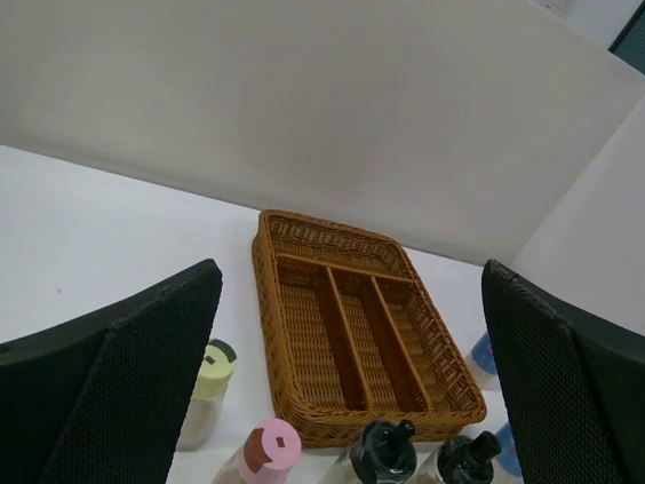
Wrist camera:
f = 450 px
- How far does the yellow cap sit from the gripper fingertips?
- 12.8 in
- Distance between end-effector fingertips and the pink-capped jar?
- 11.6 in
